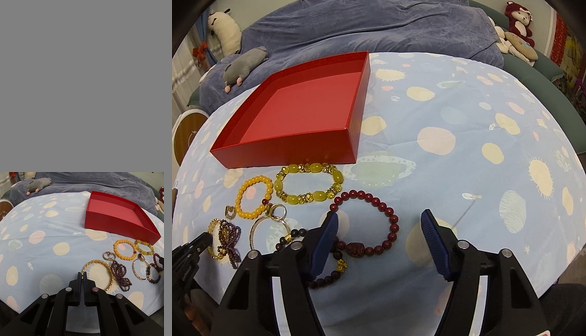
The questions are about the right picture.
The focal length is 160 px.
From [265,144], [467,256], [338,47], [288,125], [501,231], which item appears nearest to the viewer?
[467,256]

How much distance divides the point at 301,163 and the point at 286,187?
0.033 m

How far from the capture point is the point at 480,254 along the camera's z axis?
0.063 metres

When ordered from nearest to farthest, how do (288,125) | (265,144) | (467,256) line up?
(467,256) < (265,144) < (288,125)

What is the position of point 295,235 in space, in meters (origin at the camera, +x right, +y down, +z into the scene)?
(-0.078, 0.057, 0.126)

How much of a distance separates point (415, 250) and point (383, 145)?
4.51 inches

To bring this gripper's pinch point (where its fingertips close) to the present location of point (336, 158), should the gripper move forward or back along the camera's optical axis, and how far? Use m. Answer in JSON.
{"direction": "forward", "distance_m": 0.030}

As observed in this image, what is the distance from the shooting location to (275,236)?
13.0 cm

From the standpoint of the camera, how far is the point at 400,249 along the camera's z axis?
0.121 meters

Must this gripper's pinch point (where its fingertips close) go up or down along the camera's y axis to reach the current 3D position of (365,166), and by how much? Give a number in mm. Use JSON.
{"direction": "up", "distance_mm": 44}

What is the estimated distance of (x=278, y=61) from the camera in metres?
0.668

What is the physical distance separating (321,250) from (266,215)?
11.2 centimetres

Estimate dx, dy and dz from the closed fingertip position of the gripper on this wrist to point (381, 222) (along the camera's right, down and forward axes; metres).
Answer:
(0.000, 0.006, 0.006)

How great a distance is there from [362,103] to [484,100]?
0.224 metres

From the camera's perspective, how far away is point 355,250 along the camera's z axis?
11.9 centimetres

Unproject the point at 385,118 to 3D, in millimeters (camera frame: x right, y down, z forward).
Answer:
(8, -74, 204)

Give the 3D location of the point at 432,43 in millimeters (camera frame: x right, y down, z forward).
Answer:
(299, -737, 643)

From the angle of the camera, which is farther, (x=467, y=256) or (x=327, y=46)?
(x=327, y=46)

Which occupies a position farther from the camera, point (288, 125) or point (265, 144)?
point (288, 125)

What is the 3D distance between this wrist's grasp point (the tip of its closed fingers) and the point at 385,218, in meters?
0.009

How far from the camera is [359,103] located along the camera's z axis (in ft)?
0.572

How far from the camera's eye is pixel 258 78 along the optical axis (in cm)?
64.0

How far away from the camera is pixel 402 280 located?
107 mm

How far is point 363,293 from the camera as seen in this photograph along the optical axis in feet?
0.336

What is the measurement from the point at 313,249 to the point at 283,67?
101.2 centimetres

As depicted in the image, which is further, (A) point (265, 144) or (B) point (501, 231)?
(A) point (265, 144)

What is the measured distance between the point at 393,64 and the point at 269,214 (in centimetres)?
37.3
